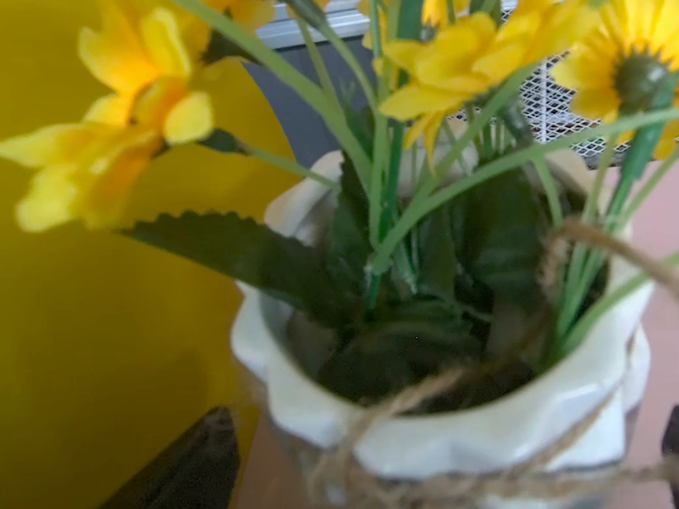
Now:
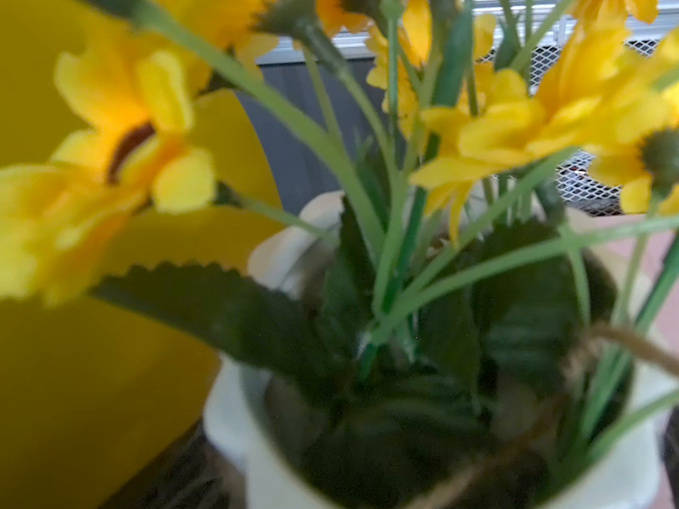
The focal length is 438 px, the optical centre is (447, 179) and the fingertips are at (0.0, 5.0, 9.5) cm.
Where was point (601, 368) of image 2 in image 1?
[572, 272]
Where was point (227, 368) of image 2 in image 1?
[249, 299]
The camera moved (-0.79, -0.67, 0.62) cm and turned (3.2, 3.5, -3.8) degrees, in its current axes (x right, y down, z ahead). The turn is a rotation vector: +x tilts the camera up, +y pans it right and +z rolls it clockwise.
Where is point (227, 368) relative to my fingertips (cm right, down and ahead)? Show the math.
Same point in image 1: (249, 299)
Lens distortion: small
Without the rotation = (249, 299) rotated by (-3.2, -3.5, 3.8) degrees = (203, 315)
Disparity in y = 315 - 368 = -53 px
Pixels from centre = 315 - 179 = 136 px
Depth = (focal length * move down - pixels from centre * move ahead) / disparity = (438 * (-0.67) - 136 * 0.62) / (-53) = (-293.46 - 84.32) / (-53) = -377.78 / (-53) = 7.1 cm
Right of the camera ≈ -3.6 cm
Down from the camera ≈ 2.9 cm
From the fingertips = (right, down, depth) - fingertips = (-3.6, 2.9, 7.1) - (0.0, 5.0, 9.5) = (-3.6, -2.1, -2.4) cm
If I closed now, would that point be between the fingertips? no
